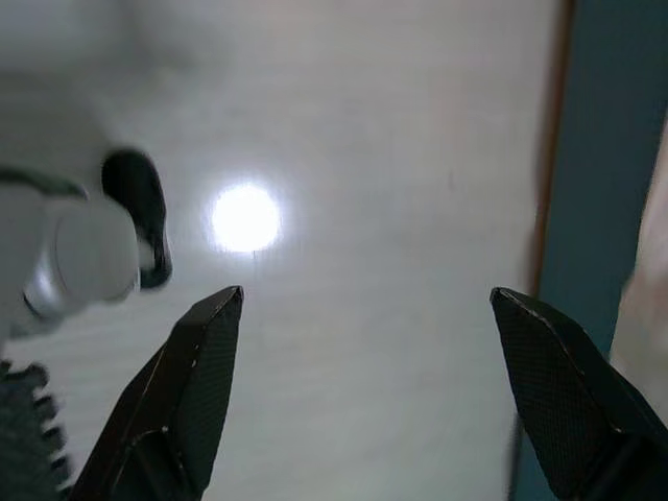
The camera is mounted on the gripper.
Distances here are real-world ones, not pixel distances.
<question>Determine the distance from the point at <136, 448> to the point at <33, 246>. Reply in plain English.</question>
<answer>It's about 22.1 cm.</answer>
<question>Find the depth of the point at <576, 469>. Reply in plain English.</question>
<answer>Approximately 7.7 cm.</answer>
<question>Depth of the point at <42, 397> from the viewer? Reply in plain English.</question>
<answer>It's 59.9 cm away.</answer>
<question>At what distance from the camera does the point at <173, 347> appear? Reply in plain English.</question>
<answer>8.1 cm, roughly.</answer>
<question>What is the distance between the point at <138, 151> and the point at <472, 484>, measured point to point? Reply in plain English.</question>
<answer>~94.6 cm</answer>
